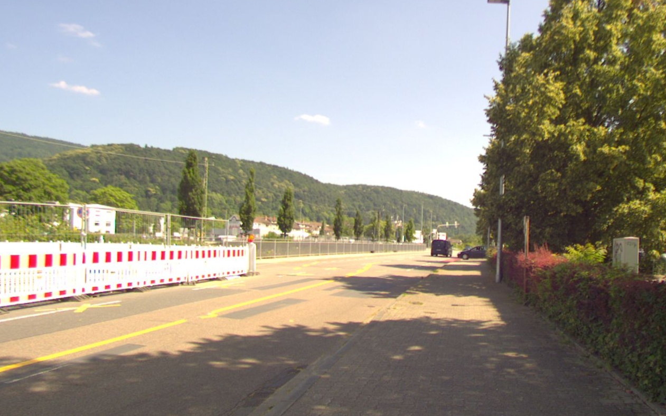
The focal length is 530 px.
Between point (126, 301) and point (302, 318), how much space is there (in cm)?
411

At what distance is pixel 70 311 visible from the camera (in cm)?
1009

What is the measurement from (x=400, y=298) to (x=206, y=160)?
147 feet

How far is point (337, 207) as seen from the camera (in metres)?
57.6

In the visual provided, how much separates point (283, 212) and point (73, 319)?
34.7 meters

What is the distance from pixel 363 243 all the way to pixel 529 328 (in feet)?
168

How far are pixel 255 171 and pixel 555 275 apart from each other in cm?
3143

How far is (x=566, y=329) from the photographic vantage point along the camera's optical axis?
830 centimetres

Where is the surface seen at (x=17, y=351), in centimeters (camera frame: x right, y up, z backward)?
(-375, -169, -660)

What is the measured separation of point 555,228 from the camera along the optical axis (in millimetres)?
15095

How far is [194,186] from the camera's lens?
30531 millimetres

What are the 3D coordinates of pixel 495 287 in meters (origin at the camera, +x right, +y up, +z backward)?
(5.37, -2.57, -16.90)

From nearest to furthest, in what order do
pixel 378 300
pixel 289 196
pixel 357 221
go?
pixel 378 300, pixel 289 196, pixel 357 221

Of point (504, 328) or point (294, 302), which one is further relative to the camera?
point (294, 302)

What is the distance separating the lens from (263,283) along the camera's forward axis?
17299 millimetres

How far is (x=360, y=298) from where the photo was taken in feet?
46.3

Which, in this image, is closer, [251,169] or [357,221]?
[251,169]

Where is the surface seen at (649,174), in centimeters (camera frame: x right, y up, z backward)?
(884, 93, -1404)

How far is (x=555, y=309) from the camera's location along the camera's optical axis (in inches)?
355

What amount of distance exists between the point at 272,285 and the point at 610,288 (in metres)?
12.0

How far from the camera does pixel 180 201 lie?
30.7 meters

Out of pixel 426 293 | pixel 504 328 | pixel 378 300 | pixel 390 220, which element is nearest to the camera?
pixel 504 328

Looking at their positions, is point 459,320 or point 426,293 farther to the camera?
point 426,293
